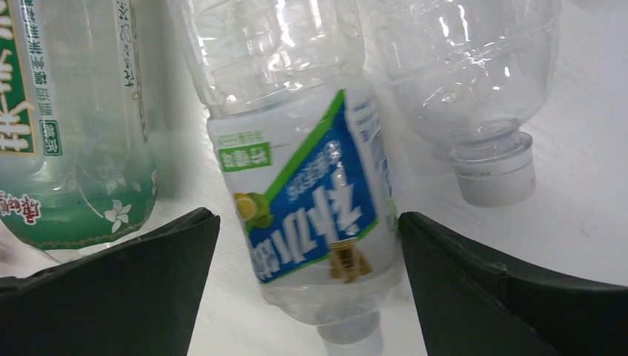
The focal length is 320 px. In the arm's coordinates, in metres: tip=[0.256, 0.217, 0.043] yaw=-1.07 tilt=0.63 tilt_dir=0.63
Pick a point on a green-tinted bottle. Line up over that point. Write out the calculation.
Green-tinted bottle: pixel (75, 133)
Going straight down, the gripper lands at: (306, 215)
Offset right in the image ≈ -0.092 m
Offset up in the image ≈ 0.038 m
Image right, in the arm's axes = (cos(yaw), sin(yaw)) = (cos(-1.07), sin(-1.07)) = (0.480, -0.877)
Image up, in the arm's axes = (-sin(yaw), cos(yaw)) = (0.877, 0.480)
Move = offset right × image right + offset up × image up = -0.092 × (0.480, -0.877) + 0.038 × (0.877, 0.480) = (-0.011, 0.099) m
Goal = tip + move = (0.256, 0.217) + (-0.011, 0.099) = (0.245, 0.316) m
Distance to move = √((-0.011)² + 0.099²) = 0.100 m
Lined up before moving (within 0.02 m)? 0.100 ≥ 0.02, so no
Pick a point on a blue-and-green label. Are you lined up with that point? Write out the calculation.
Blue-and-green label: pixel (311, 186)
Going straight down, the gripper lands at: (306, 215)
Offset right in the image ≈ 0.004 m
Offset up in the image ≈ 0.023 m
Image right, in the arm's axes = (cos(yaw), sin(yaw)) = (cos(-1.07), sin(-1.07)) = (0.480, -0.877)
Image up, in the arm's axes = (-sin(yaw), cos(yaw)) = (0.877, 0.480)
Move = offset right × image right + offset up × image up = 0.004 × (0.480, -0.877) + 0.023 × (0.877, 0.480) = (0.022, 0.008) m
Goal = tip + move = (0.256, 0.217) + (0.022, 0.008) = (0.278, 0.225) m
Distance to move = √(0.022² + 0.008²) = 0.023 m
Lined up (within 0.02 m)? 0.023 ≥ 0.02, so no
